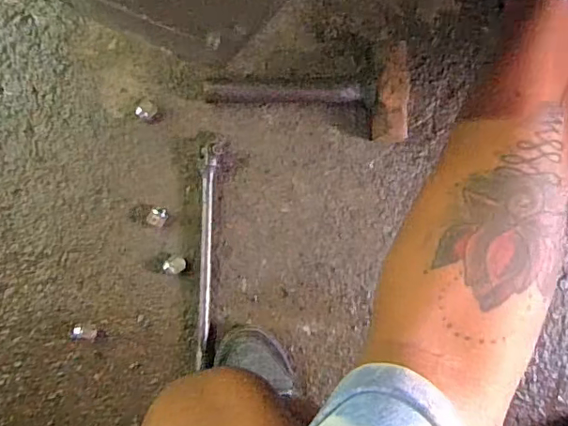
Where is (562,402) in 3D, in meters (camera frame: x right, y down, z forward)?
(0.365, 0.248, 0.696)

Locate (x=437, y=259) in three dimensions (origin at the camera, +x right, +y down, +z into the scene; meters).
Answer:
(0.081, 0.025, 0.279)

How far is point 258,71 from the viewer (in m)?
0.69

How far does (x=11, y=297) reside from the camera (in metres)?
0.64

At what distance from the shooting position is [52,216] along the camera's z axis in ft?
2.15

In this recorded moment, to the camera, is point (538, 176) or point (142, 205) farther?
point (142, 205)

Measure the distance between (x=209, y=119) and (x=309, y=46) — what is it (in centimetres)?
16.9

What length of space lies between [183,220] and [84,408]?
10.27 inches

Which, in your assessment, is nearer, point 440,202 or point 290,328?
point 440,202

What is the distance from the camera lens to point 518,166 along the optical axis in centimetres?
27.6

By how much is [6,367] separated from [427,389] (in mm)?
577

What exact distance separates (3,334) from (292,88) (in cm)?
47.7

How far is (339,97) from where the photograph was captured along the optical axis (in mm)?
697

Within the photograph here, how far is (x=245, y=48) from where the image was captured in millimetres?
703

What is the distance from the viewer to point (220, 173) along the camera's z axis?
681 millimetres

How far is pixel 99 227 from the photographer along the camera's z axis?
660mm

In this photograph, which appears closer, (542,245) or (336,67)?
(542,245)

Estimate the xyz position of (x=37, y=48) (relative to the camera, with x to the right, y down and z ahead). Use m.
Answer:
(-0.318, -0.212, 0.672)

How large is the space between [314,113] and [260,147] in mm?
87

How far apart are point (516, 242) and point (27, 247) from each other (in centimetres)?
57.7

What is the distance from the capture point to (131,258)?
665 millimetres
